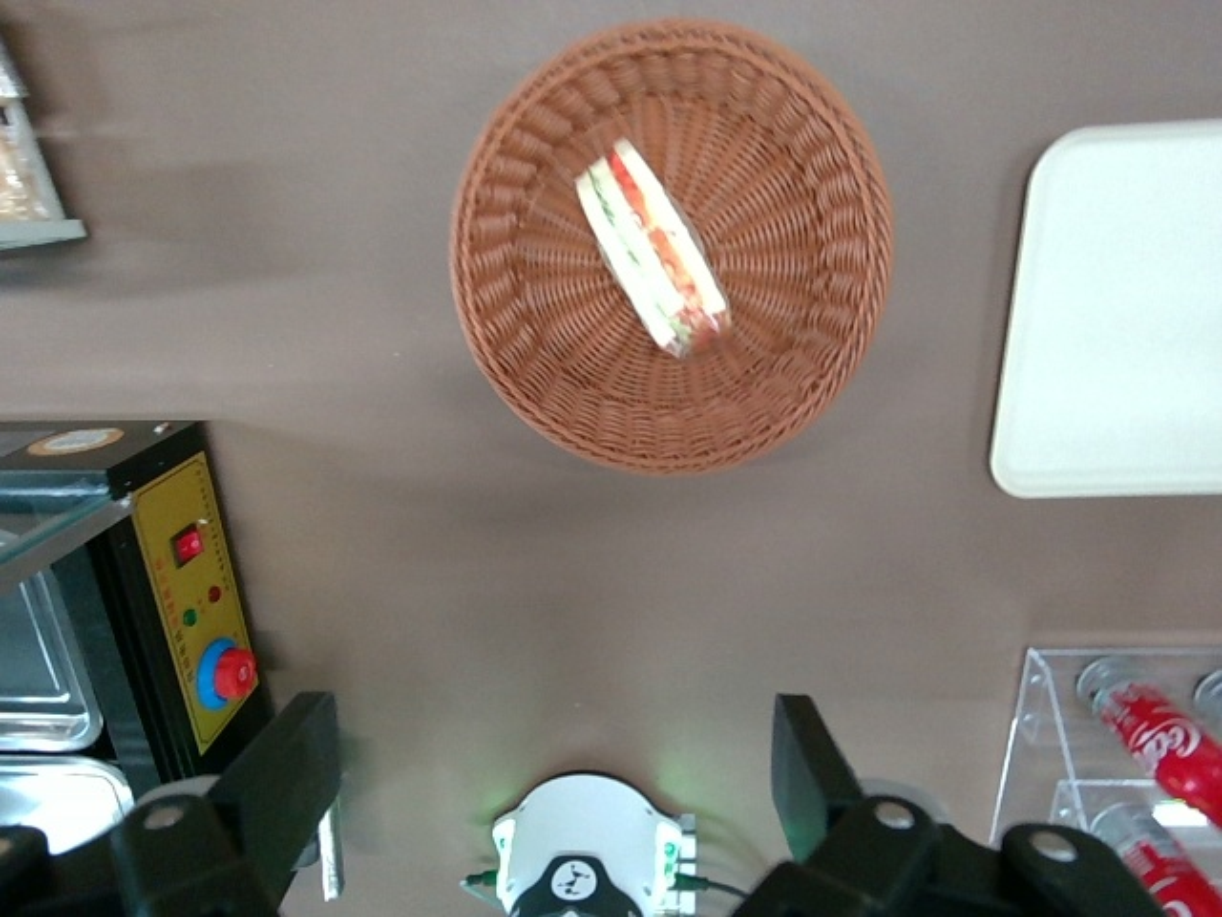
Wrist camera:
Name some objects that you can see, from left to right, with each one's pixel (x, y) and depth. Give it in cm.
- black and yellow machine: [132, 633]; 54.3 cm
- brown wicker basket: [781, 184]; 51.4 cm
- clear acrylic bin: [1062, 765]; 68.7 cm
- white tray: [1112, 383]; 55.9 cm
- red soda bottle: [1135, 833]; 61.0 cm
- red soda bottle: [1169, 746]; 53.4 cm

